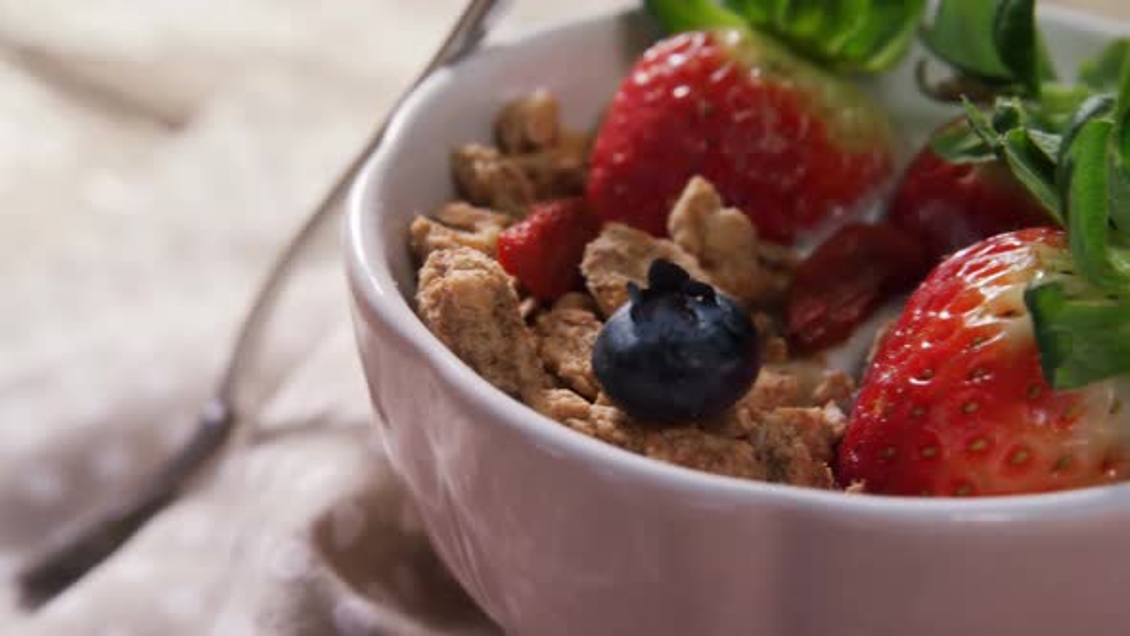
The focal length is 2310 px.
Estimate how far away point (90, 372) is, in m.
0.31
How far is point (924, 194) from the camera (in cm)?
24.7
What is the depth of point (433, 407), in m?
0.21
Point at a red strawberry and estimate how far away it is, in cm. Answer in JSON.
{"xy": [738, 135], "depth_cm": 24.4}
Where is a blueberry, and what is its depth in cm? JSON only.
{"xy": [677, 349], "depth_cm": 20.3}
